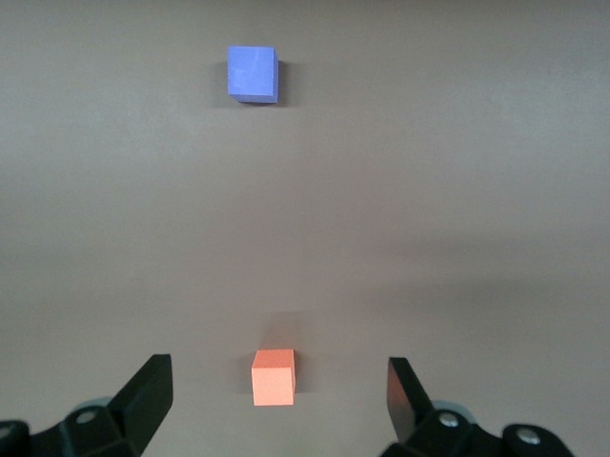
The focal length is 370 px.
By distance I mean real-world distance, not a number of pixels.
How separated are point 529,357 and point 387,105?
471 millimetres

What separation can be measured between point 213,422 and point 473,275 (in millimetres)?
501

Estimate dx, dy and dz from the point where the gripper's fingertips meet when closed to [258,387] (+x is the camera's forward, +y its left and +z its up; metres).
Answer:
(0.391, 0.063, -0.179)

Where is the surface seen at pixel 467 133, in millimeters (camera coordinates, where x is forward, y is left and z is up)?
(544, -237, 143)

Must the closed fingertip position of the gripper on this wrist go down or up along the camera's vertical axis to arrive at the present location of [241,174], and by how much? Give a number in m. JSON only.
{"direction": "up", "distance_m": 0.144}

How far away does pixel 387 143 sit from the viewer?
0.548m

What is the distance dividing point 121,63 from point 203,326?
0.419 meters

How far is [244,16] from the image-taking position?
521mm

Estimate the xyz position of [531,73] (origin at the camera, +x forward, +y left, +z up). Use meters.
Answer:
(0.529, -0.324, 0.226)

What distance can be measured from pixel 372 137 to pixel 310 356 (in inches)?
14.31

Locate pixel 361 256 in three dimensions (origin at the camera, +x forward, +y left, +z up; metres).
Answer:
(0.578, -0.085, -0.042)

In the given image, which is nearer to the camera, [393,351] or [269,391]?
[269,391]

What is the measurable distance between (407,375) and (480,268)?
1.678 ft

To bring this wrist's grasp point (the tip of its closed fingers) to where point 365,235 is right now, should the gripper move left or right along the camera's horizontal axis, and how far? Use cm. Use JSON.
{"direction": "right", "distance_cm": 10.1}

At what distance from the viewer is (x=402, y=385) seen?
125mm

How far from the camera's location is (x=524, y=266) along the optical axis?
0.577 meters

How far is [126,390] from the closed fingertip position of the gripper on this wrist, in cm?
6.6

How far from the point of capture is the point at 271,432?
24.95 inches

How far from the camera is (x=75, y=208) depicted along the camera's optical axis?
1.873 ft

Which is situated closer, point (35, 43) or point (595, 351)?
point (35, 43)

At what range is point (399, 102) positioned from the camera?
1.765 feet

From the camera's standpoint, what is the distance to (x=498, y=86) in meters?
0.532

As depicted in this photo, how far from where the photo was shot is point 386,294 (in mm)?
588

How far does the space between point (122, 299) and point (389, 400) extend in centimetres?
56.1

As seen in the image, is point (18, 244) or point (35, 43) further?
point (18, 244)
